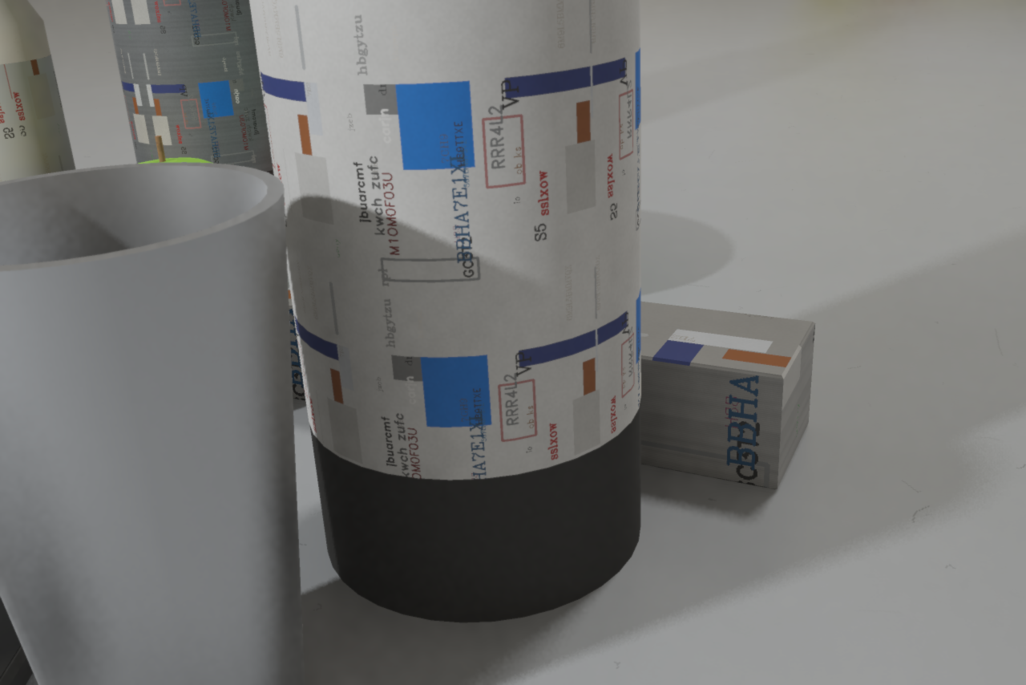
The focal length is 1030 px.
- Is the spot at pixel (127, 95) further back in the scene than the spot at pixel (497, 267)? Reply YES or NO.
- YES.
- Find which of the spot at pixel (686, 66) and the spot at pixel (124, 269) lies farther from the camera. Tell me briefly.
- Farther: the spot at pixel (686, 66)
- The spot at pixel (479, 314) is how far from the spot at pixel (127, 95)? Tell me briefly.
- I'd say 0.384 m.
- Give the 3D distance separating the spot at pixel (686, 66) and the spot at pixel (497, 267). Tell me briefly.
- Close to 0.937 m.
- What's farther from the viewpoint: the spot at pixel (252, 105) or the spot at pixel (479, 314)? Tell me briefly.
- The spot at pixel (252, 105).
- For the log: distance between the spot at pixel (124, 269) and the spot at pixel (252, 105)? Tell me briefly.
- Just about 0.394 m.
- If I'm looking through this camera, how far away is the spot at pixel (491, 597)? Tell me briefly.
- Looks like 0.247 m.
